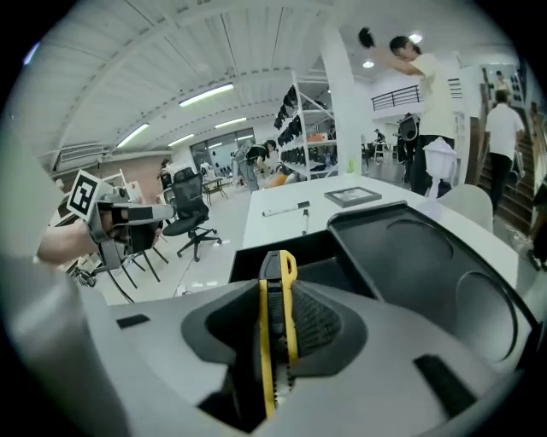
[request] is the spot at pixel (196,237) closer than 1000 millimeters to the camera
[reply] nope
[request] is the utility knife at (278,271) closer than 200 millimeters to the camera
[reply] yep
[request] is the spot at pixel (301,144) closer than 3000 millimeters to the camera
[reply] yep
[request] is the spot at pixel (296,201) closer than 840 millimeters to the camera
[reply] yep
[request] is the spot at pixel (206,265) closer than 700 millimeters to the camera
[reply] nope
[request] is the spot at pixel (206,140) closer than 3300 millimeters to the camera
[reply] nope
